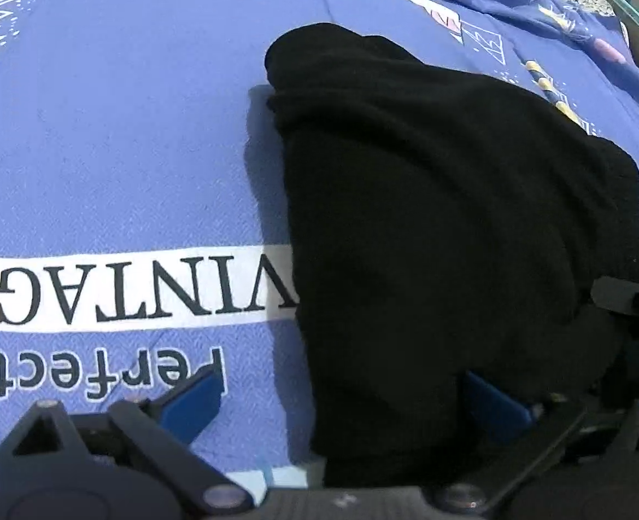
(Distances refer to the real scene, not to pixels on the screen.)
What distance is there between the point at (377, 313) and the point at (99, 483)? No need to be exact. 0.09 m
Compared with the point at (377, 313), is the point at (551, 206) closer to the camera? No
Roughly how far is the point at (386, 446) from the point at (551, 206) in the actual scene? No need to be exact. 0.14 m
